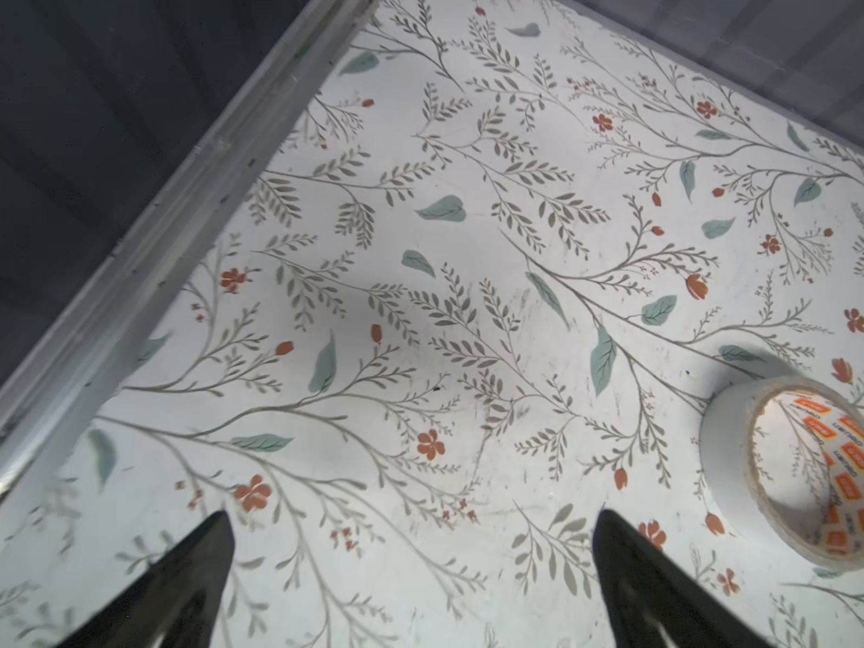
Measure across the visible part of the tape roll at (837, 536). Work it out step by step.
Physical span ≈ 9.1 cm
Edges: (771, 548), (830, 388)
Span in the image = √((830 - 771)² + (548 - 388)²) = 171 px
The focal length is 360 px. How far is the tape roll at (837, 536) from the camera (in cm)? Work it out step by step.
Depth = focal length · physical span / span in the image = 360 · 9.1 / 171 = 19.2 cm
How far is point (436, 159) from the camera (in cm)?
24.4
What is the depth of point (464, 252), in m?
0.228
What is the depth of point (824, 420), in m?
0.213
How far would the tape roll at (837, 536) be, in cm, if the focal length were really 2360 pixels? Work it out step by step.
Depth = focal length · physical span / span in the image = 2360 · 9.1 / 171 = 125.6 cm
